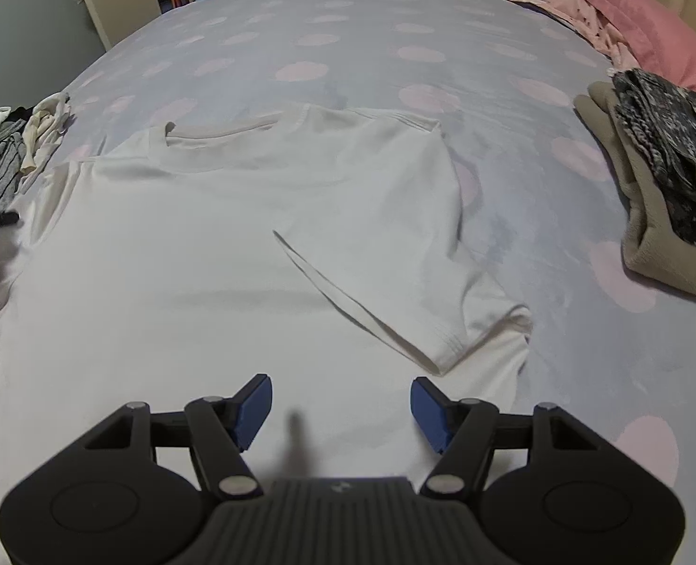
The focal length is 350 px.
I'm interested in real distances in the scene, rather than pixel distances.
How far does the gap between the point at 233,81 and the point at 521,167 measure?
1.284 feet

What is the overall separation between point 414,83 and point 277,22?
1.417 feet

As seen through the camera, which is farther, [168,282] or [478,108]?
[478,108]

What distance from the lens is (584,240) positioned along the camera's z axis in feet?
0.764

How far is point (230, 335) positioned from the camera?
0.210 meters

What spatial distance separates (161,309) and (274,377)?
10.0 centimetres

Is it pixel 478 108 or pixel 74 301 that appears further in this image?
pixel 478 108

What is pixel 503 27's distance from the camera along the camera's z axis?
52.5cm

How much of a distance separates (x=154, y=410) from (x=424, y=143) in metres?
0.282

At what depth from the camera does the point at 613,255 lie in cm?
22.4

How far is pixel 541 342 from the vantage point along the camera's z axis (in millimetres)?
194

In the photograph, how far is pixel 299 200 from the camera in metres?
0.266

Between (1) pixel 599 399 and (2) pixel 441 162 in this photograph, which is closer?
(1) pixel 599 399

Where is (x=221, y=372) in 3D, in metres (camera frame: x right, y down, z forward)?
(-0.076, 0.054, 0.197)

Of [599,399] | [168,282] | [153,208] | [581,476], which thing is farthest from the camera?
[153,208]

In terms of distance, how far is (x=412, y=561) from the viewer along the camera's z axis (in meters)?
0.037

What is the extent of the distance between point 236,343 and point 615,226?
31.4 cm

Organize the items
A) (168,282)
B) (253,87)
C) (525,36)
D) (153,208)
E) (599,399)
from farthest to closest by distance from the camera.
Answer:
(525,36)
(253,87)
(153,208)
(168,282)
(599,399)

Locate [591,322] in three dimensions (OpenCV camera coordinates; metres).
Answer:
(0.165, 0.025, 0.197)

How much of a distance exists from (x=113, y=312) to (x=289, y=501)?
0.798 feet

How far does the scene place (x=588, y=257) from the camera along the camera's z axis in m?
0.224

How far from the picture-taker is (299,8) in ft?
2.109

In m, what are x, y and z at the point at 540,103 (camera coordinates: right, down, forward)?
(0.236, -0.223, 0.346)
